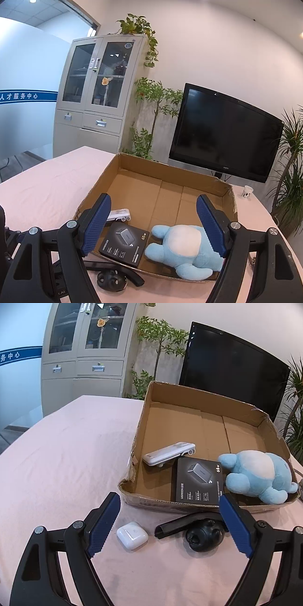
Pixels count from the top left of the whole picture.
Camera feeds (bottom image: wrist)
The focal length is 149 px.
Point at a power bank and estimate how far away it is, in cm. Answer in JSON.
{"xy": [169, 453], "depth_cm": 28.6}
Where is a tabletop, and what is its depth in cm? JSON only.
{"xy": [60, 448], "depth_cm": 34.9}
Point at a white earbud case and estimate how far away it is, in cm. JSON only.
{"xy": [132, 535], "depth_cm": 19.7}
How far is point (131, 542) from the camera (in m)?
0.188
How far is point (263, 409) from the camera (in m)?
1.268
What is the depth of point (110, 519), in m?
0.088
